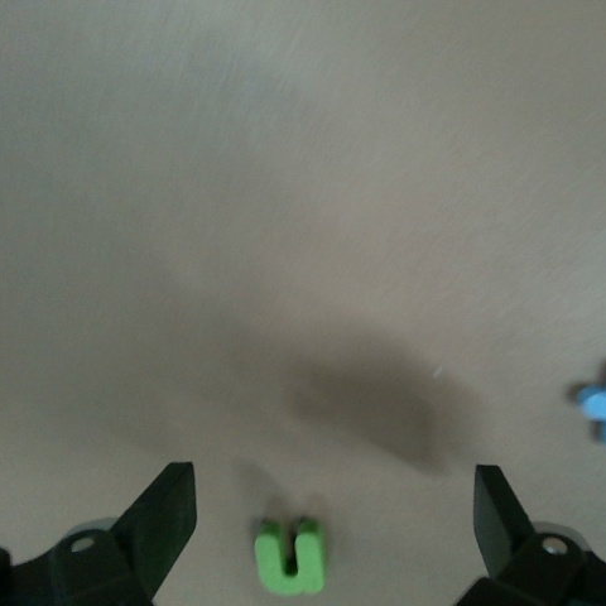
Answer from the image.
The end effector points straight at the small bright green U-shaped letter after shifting 0.7 in left and 1.3 in down.
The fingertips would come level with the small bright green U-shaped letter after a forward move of 0.2 in.
